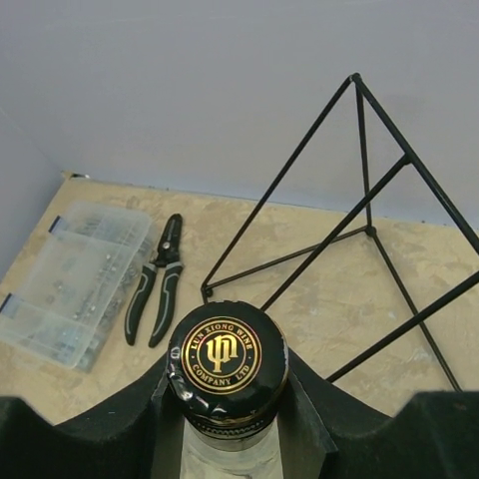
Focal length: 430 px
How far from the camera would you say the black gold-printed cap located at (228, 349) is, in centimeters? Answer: 9.7 cm
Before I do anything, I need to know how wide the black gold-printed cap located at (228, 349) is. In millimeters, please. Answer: 27 mm
